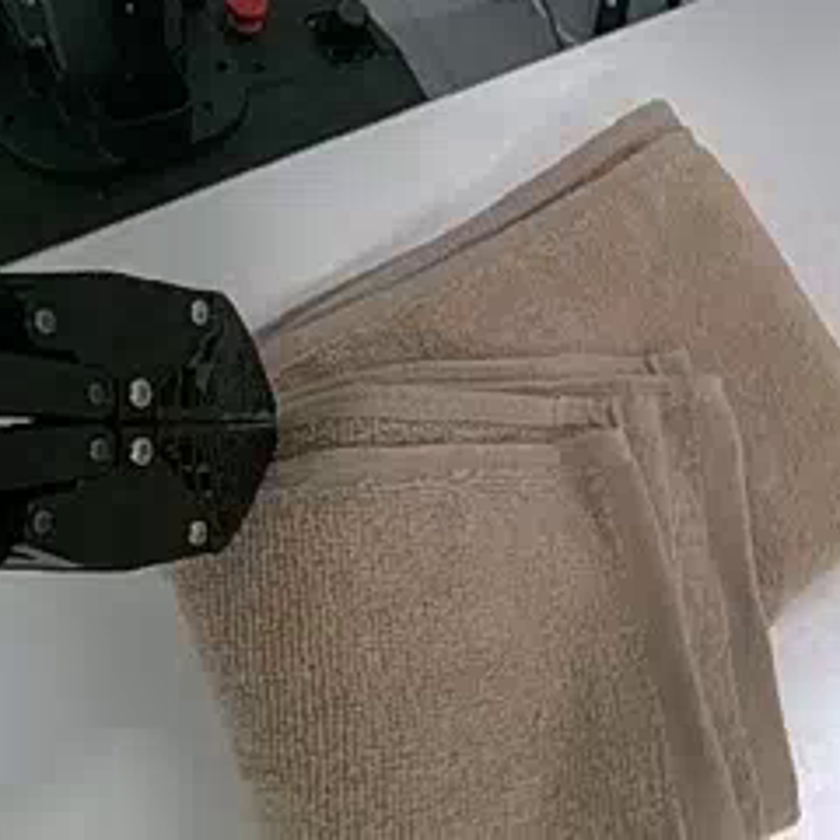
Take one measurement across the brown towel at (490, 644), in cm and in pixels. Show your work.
Physical size ≈ 14.7 cm
Edges: (207, 664), (682, 632)
Size in pixels = √((682 - 207)² + (664 - 632)²) = 476 px
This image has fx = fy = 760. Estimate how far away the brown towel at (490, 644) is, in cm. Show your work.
Distance from the camera = focal length × physical size / size in pixels = 760 × 14.7 / 476 = 23.5 cm
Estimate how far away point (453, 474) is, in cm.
23.6
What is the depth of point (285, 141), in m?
0.756
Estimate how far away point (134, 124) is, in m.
0.654
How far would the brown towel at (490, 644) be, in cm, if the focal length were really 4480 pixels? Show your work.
Distance from the camera = focal length × physical size / size in pixels = 4480 × 14.7 / 476 = 138.4 cm
